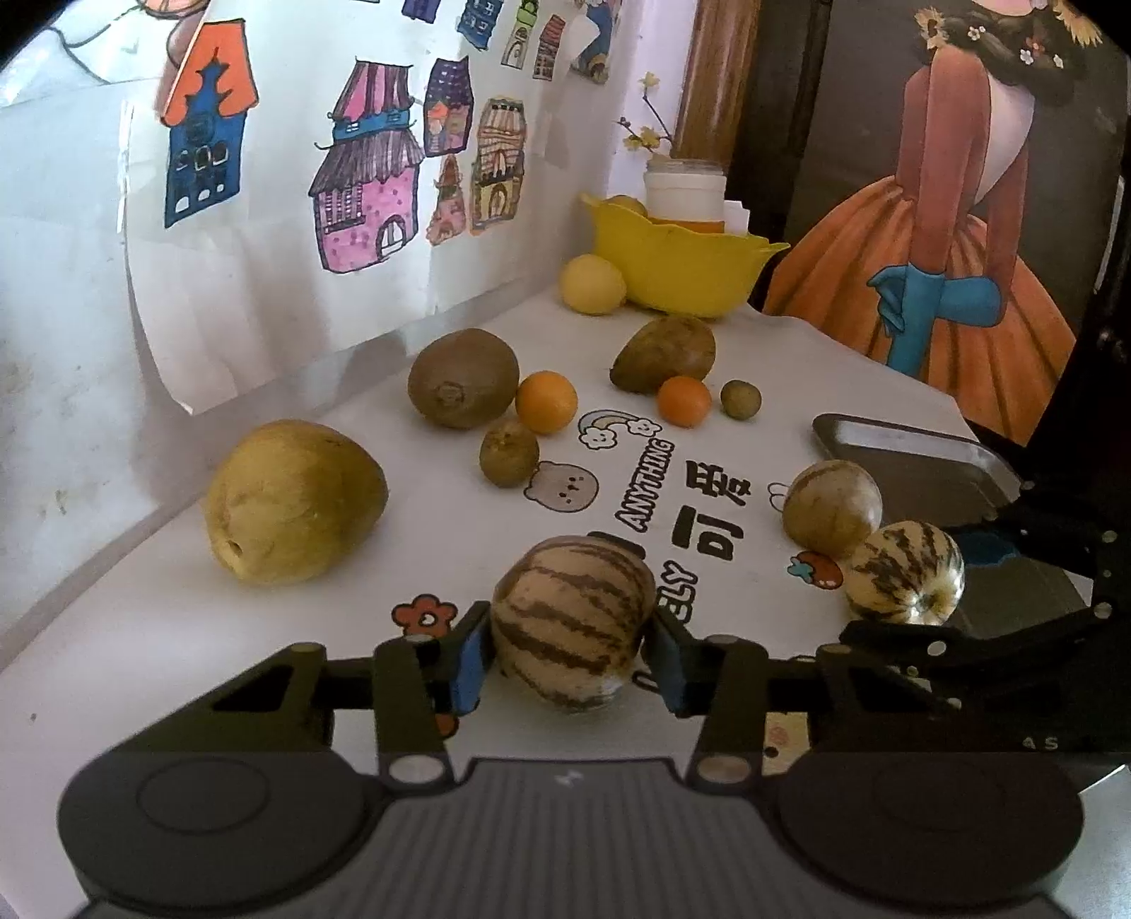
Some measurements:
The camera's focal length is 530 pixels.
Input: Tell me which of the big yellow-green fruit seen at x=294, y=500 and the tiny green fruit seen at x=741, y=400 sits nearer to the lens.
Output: Going with the big yellow-green fruit.
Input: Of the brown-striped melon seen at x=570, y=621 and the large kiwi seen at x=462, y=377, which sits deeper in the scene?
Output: The large kiwi lies farther out.
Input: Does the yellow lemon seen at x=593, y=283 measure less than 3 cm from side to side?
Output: No.
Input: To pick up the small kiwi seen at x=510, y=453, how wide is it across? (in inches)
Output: Maybe 1.1 in.
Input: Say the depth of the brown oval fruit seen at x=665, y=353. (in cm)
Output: Estimated at 32.5 cm.
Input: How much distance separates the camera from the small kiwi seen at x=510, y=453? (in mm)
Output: I'd estimate 229 mm.
